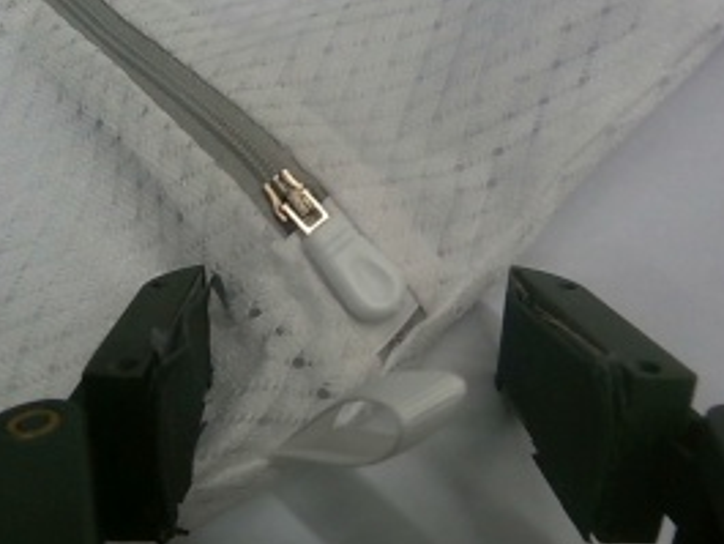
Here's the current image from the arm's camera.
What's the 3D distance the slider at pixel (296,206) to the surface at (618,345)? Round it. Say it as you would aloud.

five centimetres

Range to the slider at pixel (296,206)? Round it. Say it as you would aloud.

ten centimetres

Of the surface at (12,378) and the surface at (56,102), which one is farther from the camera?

the surface at (56,102)

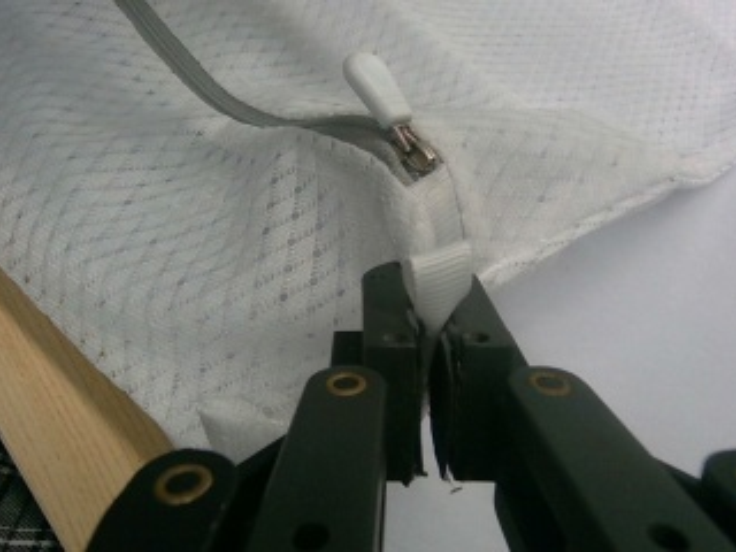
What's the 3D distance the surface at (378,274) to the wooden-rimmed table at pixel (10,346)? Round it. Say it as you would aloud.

eleven centimetres

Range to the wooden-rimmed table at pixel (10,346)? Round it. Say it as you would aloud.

fourteen centimetres

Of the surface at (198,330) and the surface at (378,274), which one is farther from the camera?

the surface at (198,330)

